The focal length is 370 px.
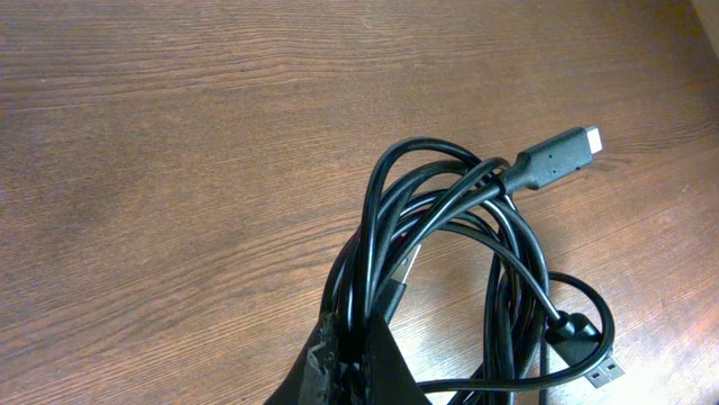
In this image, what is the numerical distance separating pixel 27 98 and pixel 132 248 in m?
0.125

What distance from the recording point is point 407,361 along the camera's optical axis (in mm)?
309

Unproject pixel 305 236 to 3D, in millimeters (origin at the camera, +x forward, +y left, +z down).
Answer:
(300, 45, 27)

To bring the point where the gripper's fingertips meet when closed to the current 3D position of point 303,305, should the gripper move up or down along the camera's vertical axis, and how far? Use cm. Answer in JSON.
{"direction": "down", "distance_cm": 4.7}

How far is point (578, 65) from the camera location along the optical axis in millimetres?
495

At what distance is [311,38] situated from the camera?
34.4 cm

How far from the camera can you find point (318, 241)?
30.3 centimetres

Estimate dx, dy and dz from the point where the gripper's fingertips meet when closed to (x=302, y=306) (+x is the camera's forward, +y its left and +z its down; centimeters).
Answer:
(19.1, 4.4, 4.7)

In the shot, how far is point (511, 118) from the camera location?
0.422m

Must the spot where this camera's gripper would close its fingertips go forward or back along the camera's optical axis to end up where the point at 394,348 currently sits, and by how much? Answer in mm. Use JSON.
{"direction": "back", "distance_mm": 21}

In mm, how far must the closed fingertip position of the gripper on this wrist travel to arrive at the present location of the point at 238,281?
201

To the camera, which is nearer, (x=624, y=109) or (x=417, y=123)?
(x=417, y=123)

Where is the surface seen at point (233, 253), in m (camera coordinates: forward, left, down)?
(0.276, 0.096, 0.038)

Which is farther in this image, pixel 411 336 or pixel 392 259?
pixel 411 336

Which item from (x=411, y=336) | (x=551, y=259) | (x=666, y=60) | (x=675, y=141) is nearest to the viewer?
(x=411, y=336)

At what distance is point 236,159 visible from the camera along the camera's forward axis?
11.52 inches

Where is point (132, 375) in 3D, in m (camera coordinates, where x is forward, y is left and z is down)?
(0.236, 0.149, 0.112)

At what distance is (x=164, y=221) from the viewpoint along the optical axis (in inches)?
10.36

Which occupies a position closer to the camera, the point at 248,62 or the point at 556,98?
the point at 248,62

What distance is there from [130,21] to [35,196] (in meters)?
0.150

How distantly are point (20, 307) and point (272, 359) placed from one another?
0.525 feet

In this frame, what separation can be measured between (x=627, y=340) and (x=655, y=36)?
0.503 metres

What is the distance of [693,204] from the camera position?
0.528m

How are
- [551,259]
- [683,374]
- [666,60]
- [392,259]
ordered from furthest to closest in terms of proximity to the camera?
[666,60] > [683,374] > [551,259] > [392,259]

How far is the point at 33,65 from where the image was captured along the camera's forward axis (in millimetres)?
254

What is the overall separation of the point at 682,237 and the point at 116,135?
26.54 inches

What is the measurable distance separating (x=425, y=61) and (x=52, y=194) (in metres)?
0.347
